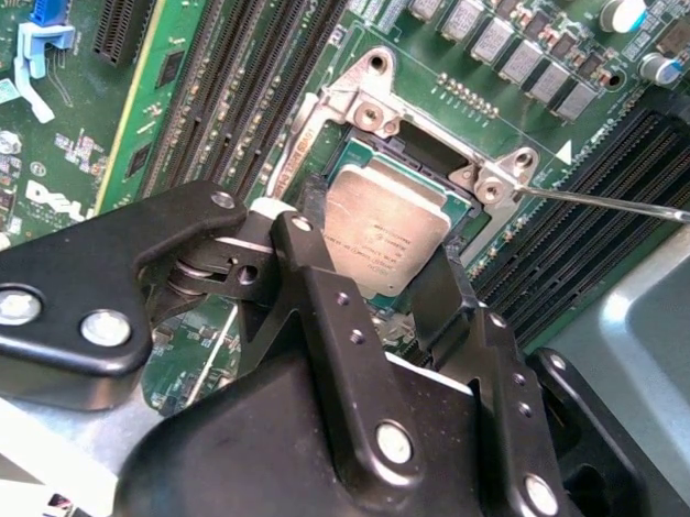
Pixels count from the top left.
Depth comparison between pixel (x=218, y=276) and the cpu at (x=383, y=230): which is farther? I think the cpu at (x=383, y=230).
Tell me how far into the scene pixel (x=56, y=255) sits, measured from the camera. Somewhere near 65 mm.
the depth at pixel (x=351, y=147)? Around 135 mm.
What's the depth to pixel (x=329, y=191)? I'd say 138 mm.
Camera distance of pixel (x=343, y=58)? Approximately 126 mm.
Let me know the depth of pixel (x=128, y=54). Its depth is about 122 mm.
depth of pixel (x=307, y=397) Pixel (x=307, y=397) sits about 67 mm away.
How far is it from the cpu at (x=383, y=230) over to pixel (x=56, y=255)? Just about 96 mm.
